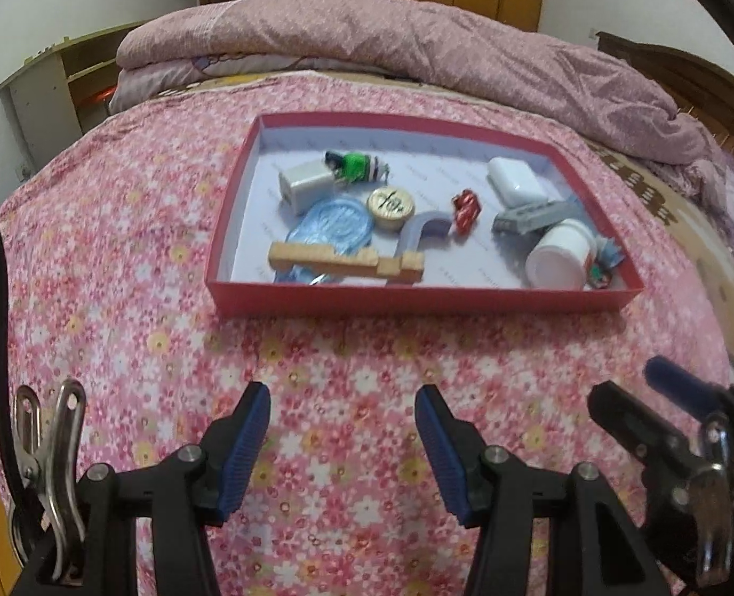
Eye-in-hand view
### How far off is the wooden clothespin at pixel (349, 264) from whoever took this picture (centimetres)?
The depth is 15.5 cm.

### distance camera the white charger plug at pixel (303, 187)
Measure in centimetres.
Depth: 18.4 cm.

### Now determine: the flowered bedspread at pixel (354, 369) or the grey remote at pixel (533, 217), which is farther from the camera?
My answer is the grey remote.

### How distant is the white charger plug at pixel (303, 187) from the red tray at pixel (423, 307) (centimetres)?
roughly 9.8 cm

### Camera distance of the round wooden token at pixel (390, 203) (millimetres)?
It's roughly 196 mm from the lens.

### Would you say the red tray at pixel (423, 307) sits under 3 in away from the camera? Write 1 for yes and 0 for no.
0

